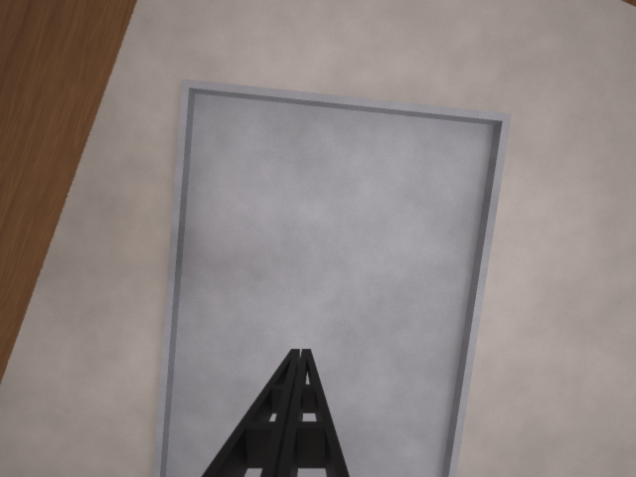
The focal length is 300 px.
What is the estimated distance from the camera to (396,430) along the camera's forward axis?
0.195 metres

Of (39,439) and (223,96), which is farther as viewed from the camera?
(39,439)

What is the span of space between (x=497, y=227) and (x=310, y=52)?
0.509ft

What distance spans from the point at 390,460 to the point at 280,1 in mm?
292

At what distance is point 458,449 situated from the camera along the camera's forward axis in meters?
0.187

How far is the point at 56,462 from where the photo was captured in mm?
204

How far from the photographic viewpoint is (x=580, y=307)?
190 mm

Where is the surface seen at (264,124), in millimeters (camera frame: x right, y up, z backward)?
(-32, 68, -183)

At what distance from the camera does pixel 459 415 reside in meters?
0.185

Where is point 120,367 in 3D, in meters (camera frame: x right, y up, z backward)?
(-0.129, -0.084, -0.199)

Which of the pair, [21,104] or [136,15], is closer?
[136,15]

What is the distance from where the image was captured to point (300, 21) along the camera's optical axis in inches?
7.11

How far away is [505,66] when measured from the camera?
0.180 meters

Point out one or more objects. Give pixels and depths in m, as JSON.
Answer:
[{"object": "tray", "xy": [327, 269], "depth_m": 0.188}]

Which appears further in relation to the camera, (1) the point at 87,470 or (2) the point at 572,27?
(1) the point at 87,470

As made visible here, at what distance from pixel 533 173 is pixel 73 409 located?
1.084ft

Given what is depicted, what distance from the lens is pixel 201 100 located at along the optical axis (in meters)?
0.182

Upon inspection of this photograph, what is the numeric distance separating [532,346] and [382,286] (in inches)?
4.06
